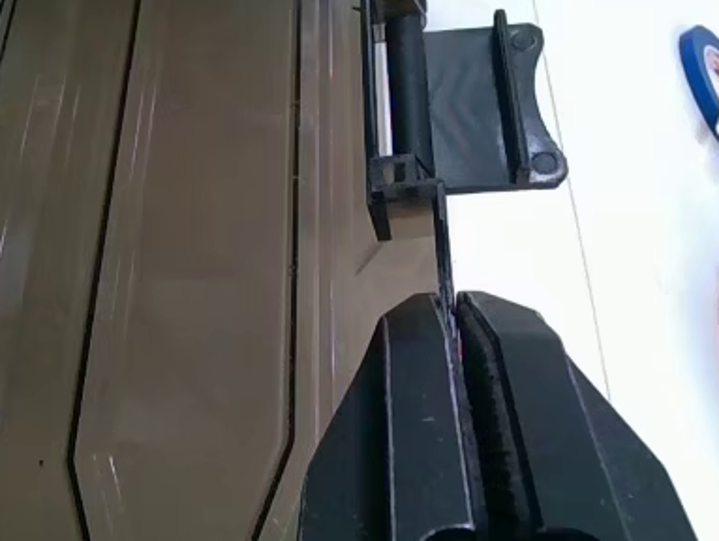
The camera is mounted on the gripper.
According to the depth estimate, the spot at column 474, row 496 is 6.3 cm from the camera.
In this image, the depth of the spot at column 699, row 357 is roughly 37.1 cm.
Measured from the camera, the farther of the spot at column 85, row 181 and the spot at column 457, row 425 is the spot at column 85, row 181.
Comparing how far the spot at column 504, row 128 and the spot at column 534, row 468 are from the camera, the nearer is the spot at column 534, row 468.
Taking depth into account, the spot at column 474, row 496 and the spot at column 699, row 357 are 34.8 cm apart.
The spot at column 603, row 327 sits 31.7 cm from the camera.
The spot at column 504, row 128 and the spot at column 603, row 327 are 21.8 cm apart.
